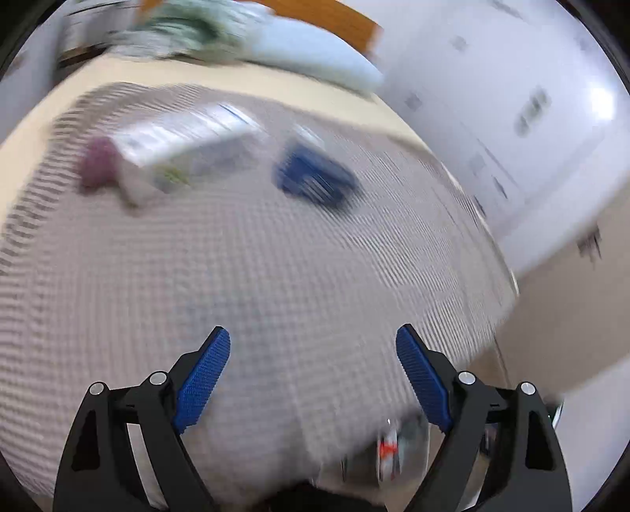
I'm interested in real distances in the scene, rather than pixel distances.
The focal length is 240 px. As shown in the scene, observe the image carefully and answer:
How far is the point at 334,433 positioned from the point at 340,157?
0.548 m

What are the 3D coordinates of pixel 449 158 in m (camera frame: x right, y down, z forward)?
(0.994, -0.764, 1.421)

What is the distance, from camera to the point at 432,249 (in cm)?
49.6

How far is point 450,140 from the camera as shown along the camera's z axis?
1.385 m

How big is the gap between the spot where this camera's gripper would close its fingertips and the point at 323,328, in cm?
13.8

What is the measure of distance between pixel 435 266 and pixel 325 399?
370mm

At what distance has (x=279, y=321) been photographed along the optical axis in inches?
9.61

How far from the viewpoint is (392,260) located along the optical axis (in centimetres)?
39.8

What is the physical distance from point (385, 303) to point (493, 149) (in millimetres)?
1552

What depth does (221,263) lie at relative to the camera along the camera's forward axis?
251 millimetres

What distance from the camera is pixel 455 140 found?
1346mm

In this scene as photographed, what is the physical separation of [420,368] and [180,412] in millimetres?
92

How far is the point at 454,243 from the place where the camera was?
576mm

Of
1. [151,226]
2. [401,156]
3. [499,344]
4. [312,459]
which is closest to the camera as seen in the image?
[312,459]

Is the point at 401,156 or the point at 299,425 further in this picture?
the point at 401,156

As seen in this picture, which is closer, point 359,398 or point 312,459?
point 312,459

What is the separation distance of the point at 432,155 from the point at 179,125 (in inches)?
40.47

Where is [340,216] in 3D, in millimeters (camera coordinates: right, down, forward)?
(49, -81, 399)

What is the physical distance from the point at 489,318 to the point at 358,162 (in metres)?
0.512

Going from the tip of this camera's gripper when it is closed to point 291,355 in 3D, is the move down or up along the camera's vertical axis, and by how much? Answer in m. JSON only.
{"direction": "down", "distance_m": 0.055}

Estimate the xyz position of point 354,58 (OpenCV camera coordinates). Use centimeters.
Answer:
(23.3, -112.1, 94.6)

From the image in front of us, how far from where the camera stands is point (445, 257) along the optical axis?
50.8cm

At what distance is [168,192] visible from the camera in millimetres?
268

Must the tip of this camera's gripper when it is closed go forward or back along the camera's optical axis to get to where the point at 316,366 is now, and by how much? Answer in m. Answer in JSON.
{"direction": "forward", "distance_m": 0.104}

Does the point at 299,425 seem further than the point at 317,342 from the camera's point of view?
No

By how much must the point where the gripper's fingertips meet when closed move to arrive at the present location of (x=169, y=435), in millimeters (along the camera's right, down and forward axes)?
(-40, 14, -83)

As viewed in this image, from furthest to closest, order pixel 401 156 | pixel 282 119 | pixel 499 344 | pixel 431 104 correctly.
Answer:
pixel 431 104, pixel 499 344, pixel 401 156, pixel 282 119
